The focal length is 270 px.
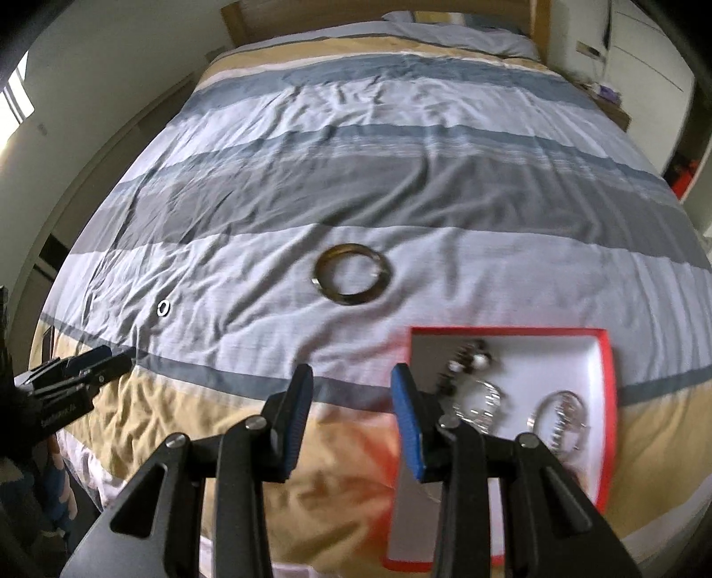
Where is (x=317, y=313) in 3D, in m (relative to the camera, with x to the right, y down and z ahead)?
(-0.034, 0.014, 0.270)

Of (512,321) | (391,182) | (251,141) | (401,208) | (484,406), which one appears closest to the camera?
(484,406)

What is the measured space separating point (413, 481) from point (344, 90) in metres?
0.777

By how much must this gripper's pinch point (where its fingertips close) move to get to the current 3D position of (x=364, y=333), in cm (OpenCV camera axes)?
(1.0, -0.4, 12.6)

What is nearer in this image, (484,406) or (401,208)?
(484,406)

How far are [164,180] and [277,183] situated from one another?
1.167ft

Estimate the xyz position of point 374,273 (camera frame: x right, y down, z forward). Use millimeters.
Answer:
(24, -27, 284)

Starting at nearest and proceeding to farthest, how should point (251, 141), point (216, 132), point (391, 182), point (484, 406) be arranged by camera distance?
1. point (484, 406)
2. point (391, 182)
3. point (251, 141)
4. point (216, 132)

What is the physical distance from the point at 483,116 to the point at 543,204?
0.274 m

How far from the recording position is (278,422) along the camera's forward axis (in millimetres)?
79

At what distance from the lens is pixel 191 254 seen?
34.6cm

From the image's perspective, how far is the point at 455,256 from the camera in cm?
27.8

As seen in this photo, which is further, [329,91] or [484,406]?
[329,91]

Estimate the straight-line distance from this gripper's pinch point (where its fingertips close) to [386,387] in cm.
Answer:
11.3

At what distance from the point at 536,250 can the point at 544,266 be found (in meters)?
0.022

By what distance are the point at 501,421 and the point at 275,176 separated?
17.17 inches

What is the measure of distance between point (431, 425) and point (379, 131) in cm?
47.8

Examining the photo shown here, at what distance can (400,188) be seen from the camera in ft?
1.095

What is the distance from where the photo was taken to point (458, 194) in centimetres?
31.6

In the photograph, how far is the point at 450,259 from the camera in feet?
0.911

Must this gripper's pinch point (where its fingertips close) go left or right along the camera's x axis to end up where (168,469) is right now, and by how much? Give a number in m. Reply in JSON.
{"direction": "left", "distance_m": 0.050}

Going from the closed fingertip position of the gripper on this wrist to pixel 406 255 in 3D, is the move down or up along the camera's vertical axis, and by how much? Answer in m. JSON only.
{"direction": "up", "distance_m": 0.084}

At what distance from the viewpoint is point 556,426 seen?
0.182 m

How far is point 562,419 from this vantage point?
0.600 feet

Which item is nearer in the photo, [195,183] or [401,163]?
[401,163]

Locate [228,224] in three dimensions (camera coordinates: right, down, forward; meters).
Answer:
(-0.178, -0.108, 0.356)

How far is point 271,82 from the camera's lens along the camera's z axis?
0.703 m
